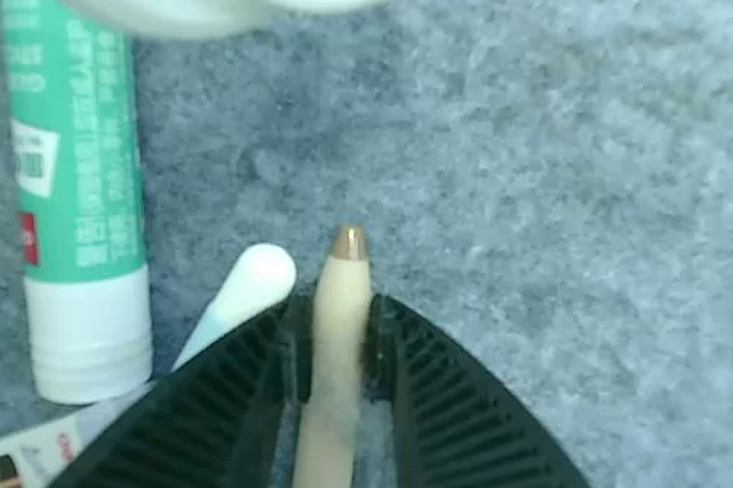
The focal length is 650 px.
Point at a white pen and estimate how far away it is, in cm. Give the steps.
Location: (246, 281)
Opposite edges: (173, 365), (286, 252)
Span in the image = √((286 - 173)² + (365 - 252)²) = 160 px
Actual span ≈ 3.0 cm
Distance from the camera = focal length × actual span / span in the image = 650 × 3.0 / 160 = 12.2 cm
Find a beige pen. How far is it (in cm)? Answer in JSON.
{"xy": [338, 265], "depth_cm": 11.7}
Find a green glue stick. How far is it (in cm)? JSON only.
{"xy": [71, 177], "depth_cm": 10.4}
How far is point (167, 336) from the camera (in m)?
0.128
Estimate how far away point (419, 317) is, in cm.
11.2
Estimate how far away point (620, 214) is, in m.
0.116
